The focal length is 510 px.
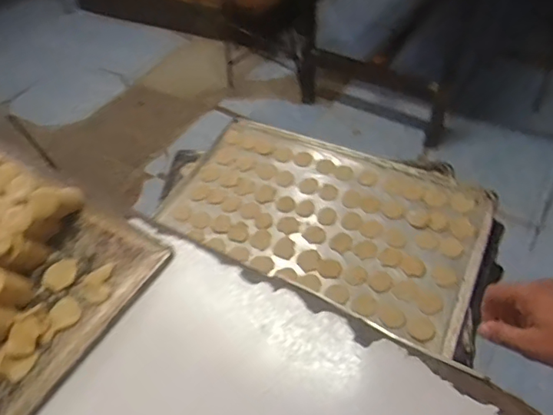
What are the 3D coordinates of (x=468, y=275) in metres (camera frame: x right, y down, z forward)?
(0.257, 0.091, 0.676)

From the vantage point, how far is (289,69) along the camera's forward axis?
2018mm

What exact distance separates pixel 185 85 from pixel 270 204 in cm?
137.9

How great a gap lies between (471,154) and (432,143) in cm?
14.4

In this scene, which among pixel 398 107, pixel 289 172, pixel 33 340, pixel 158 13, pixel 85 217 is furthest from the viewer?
pixel 158 13

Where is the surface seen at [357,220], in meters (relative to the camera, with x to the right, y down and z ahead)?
(0.119, 0.020, 0.744)

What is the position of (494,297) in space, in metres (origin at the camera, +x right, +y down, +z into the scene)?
(0.222, 0.091, 0.517)

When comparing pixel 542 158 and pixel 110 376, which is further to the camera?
pixel 542 158

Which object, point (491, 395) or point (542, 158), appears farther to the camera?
point (542, 158)

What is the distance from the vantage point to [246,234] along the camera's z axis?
0.740 meters

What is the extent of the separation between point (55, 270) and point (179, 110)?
151.7 centimetres

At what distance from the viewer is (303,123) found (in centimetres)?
185.1

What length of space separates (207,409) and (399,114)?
65.29 inches

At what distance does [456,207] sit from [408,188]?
0.074 meters

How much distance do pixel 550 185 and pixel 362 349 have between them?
1.438 m

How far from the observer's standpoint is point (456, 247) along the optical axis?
702 mm

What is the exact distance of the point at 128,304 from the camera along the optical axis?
476mm

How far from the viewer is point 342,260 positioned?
0.701 meters

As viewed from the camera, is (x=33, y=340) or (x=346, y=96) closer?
(x=33, y=340)

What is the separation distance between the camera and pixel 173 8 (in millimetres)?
2411

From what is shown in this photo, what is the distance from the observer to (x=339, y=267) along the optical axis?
69.4 centimetres

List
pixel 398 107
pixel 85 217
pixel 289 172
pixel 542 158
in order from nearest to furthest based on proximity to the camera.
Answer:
pixel 85 217, pixel 289 172, pixel 542 158, pixel 398 107

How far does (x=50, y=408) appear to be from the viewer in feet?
1.378
